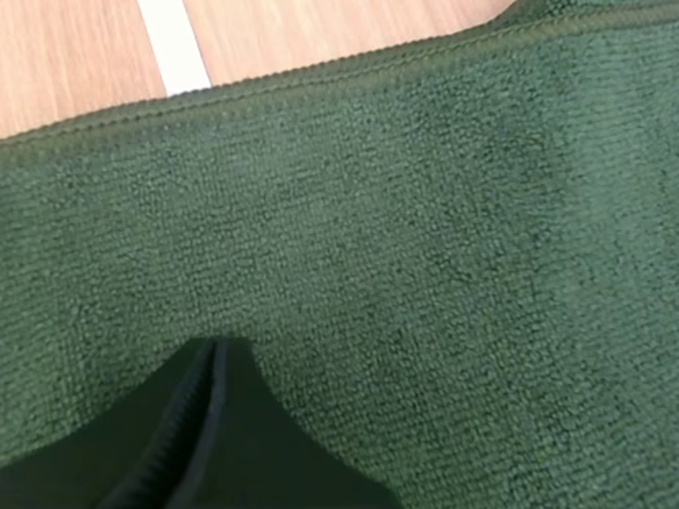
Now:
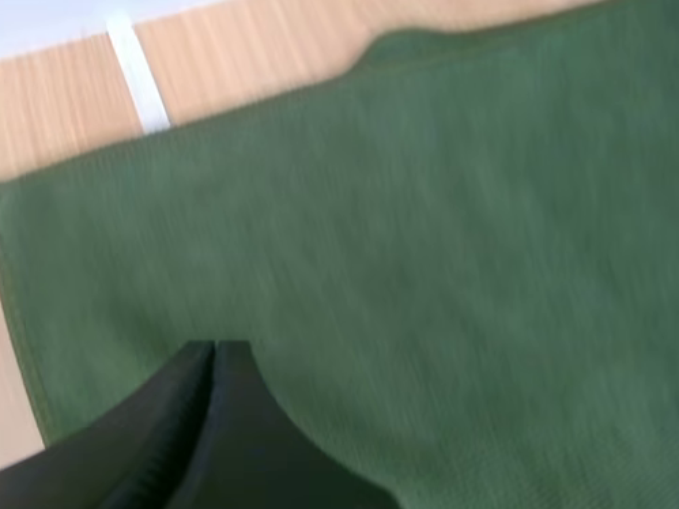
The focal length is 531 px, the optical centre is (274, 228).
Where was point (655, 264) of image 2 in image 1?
out of view
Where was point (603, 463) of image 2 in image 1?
out of view
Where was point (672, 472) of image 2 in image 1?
out of view
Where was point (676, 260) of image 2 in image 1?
out of view
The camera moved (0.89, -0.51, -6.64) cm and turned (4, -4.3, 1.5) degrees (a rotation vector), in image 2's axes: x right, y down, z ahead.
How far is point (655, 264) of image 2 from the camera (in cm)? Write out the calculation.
Same point in image 1: out of view, so can't triangulate
Depth by eye: about 19.9 cm
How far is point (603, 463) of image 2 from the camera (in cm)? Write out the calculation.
Same point in image 1: out of view, so can't triangulate
Depth by eye: about 18.0 cm
